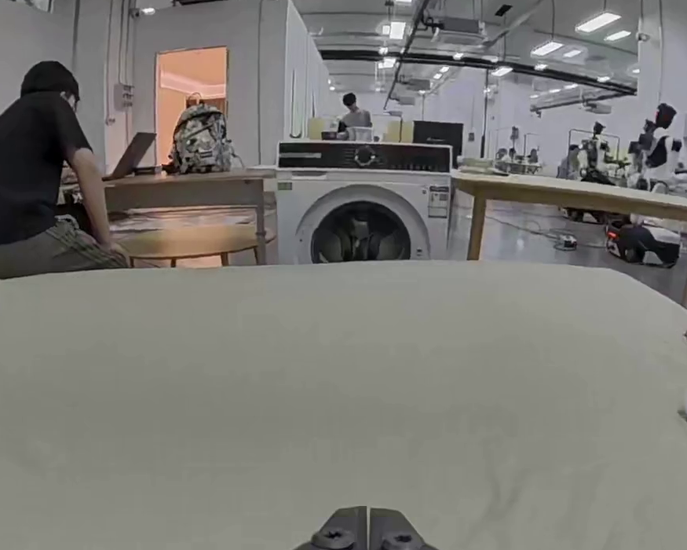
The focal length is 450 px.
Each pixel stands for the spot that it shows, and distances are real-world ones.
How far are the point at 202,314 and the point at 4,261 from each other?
2.258ft

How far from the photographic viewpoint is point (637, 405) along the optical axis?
42.6 centimetres

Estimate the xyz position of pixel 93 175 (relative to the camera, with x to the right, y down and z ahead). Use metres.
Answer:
(-0.759, -0.313, 1.210)

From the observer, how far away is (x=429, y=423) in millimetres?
415

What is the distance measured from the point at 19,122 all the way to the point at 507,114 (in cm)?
766.1

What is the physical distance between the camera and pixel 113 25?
5.230 metres

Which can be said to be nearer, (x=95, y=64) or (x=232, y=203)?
(x=232, y=203)

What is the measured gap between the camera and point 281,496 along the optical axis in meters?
0.321

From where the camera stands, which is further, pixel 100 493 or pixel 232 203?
pixel 232 203

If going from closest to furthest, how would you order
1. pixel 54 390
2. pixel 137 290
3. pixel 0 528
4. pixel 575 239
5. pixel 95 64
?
pixel 0 528
pixel 54 390
pixel 137 290
pixel 575 239
pixel 95 64

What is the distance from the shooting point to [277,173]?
1.485 meters

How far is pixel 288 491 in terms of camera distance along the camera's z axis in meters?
0.327

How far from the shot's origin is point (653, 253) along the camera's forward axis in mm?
3493

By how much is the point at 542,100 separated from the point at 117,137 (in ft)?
22.771

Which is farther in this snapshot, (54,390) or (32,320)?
(32,320)

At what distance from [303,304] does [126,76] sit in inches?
262.13

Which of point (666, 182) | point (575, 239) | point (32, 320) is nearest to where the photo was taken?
point (32, 320)

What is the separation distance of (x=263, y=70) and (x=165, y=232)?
190.10 inches

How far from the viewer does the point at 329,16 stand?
7.650 m

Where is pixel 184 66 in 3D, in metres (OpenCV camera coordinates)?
(-2.485, -3.287, 6.295)

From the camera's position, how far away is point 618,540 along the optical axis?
24.9 centimetres

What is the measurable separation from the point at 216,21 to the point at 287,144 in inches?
224.14

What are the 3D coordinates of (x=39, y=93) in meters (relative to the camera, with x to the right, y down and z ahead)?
(-0.962, -0.594, 1.143)
